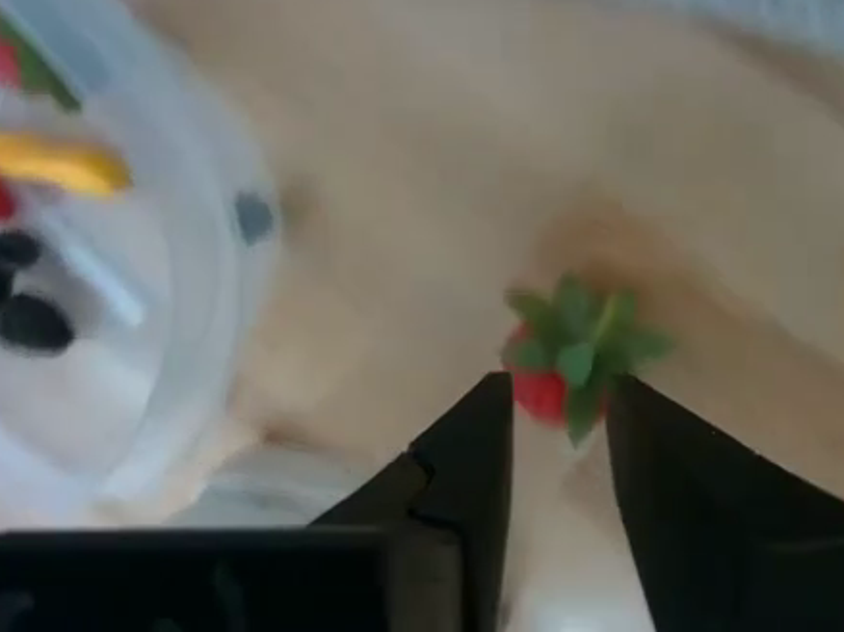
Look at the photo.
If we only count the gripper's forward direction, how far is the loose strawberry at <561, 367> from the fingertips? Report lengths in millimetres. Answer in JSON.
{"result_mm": 36}
